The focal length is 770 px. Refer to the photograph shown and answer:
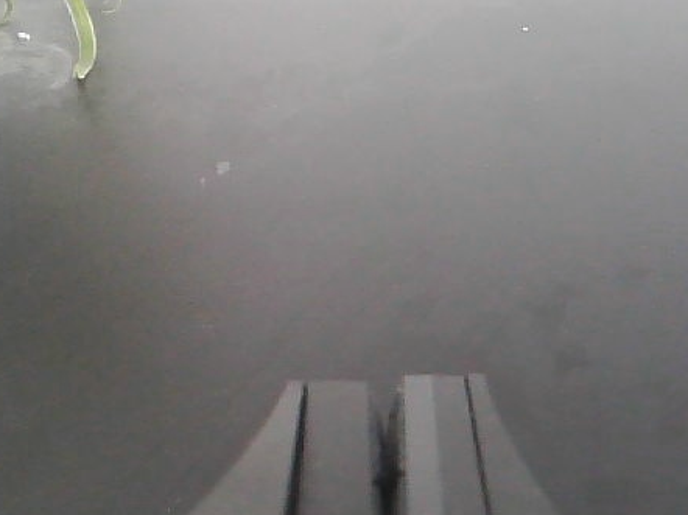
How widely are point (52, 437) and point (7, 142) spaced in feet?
0.852

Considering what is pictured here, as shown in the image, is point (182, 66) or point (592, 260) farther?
point (182, 66)

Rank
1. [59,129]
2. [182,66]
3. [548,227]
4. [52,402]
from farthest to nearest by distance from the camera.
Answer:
[182,66] > [59,129] > [548,227] > [52,402]

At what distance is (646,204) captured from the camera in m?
0.383

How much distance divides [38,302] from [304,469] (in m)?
0.299

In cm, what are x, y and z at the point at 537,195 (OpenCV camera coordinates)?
(10.2, -3.3, 39.7)

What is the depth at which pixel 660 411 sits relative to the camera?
28.0cm

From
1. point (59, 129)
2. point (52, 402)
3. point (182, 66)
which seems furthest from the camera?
point (182, 66)

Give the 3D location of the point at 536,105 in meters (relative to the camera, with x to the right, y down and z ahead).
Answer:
(0.121, -0.096, 0.477)

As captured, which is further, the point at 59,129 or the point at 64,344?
the point at 59,129

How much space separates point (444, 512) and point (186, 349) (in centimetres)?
25.6

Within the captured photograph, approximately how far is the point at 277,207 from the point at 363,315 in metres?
0.099

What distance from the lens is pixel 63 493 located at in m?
0.277

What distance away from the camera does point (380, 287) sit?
351mm

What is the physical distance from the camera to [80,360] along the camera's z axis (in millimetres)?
330

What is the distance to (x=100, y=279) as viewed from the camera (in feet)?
1.222

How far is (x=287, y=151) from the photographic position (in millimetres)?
455

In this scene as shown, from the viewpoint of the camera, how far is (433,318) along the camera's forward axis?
0.331m

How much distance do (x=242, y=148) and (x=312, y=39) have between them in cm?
16.8

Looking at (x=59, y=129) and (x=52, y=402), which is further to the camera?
(x=59, y=129)

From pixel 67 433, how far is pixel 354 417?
22.4 cm

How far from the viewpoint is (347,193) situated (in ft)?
1.358

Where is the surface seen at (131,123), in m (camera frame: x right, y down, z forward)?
(-0.136, -0.086, 0.499)
